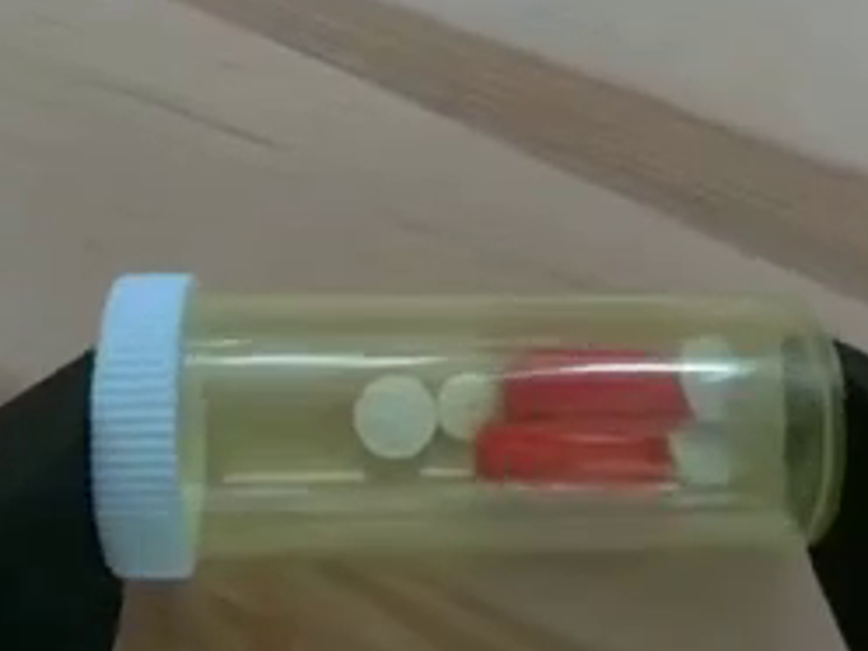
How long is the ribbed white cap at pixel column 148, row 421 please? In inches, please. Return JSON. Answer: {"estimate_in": 1.0}
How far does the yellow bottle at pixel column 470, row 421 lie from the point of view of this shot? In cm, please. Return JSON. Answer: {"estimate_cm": 9.2}
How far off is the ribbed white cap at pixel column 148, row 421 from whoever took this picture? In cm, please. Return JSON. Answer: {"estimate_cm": 9.1}
